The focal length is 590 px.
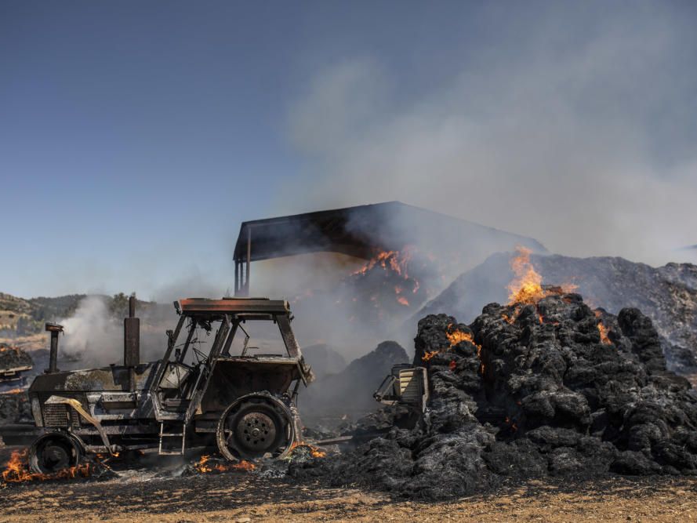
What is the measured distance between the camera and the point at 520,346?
39.8ft

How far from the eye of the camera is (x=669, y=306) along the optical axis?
26.6 meters

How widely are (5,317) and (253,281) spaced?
158 feet

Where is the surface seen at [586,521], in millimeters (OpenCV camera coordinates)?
(2565, 2811, 6283)

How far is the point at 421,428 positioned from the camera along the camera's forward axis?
1165 centimetres

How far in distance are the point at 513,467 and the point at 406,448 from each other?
2137mm

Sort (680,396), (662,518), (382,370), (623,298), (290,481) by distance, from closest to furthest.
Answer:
(662,518) → (290,481) → (680,396) → (382,370) → (623,298)

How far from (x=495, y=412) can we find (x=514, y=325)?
2.60 m

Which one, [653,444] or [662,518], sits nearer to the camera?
[662,518]

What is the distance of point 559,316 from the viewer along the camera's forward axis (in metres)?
13.2

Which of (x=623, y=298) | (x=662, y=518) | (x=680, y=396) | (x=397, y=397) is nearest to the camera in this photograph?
(x=662, y=518)

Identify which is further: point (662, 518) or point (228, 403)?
point (228, 403)

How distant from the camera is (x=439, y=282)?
30221 mm

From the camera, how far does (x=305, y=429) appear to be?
1334cm

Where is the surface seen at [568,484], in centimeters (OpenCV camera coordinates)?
(305, 309, 809)

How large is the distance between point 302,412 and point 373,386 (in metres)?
3.18

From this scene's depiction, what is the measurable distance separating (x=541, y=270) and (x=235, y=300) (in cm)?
2046

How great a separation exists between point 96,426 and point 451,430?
6.02m

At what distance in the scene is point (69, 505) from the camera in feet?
25.8

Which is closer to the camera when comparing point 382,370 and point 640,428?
point 640,428

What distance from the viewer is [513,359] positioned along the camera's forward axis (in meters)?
11.9

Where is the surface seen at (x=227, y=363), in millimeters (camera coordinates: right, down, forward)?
(-2050, 1734, 10021)

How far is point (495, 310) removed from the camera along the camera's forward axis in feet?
48.6
